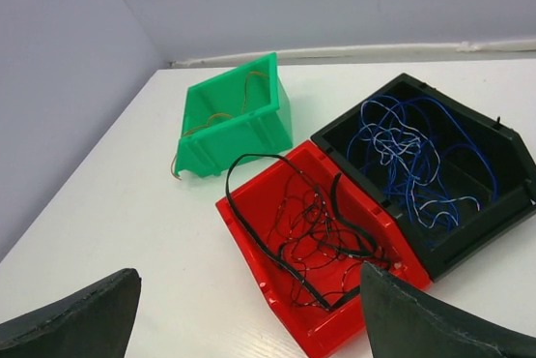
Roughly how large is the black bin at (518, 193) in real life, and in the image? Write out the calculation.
True span ≈ 18.1 cm
Edges: (376, 91), (499, 234)
Span in pixels = √((499 − 376)² + (234 − 91)²) = 189 px
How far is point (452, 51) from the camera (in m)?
0.51
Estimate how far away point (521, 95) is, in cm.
41.1
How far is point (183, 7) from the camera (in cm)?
71.0
